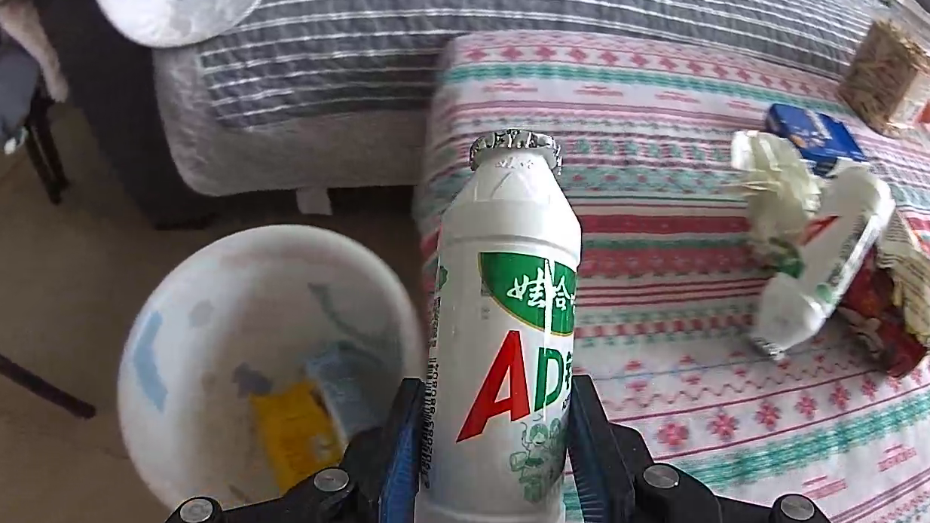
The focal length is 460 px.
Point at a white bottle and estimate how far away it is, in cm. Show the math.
Location: (497, 384)
Edge pixels: (429, 358), (571, 367)
Span in the image = sqrt((571 - 429)**2 + (367 - 358)**2) = 142 px
Actual span ~ 3.3 cm
Distance = focal length * actual span / span in the image = 460 * 3.3 / 142 = 10.7 cm
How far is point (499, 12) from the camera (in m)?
0.396
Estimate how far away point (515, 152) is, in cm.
11.0
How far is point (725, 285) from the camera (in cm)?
24.6
